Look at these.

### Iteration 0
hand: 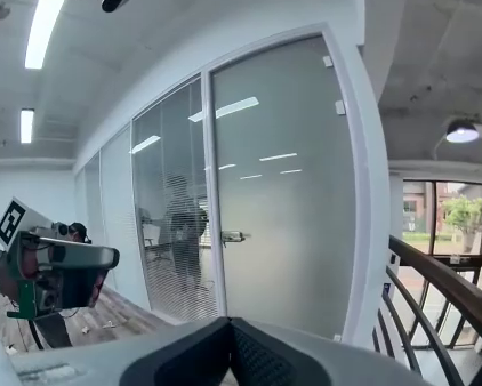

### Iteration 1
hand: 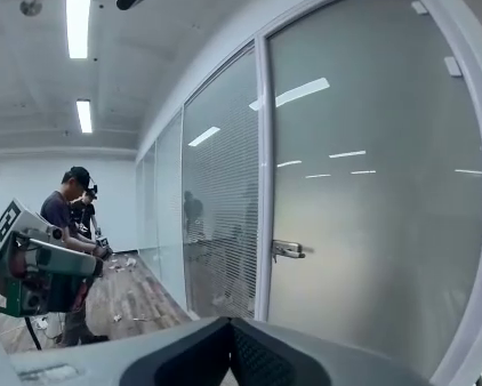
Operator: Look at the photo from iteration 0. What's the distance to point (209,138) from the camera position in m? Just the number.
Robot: 1.32
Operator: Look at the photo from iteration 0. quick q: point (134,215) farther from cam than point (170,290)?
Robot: yes
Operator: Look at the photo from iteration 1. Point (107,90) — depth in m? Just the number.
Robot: 2.86
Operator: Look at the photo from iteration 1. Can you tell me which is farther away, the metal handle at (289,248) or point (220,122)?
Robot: point (220,122)
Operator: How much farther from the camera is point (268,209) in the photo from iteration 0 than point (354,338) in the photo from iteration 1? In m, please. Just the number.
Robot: 0.60
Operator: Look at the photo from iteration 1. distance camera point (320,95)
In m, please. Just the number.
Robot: 0.79
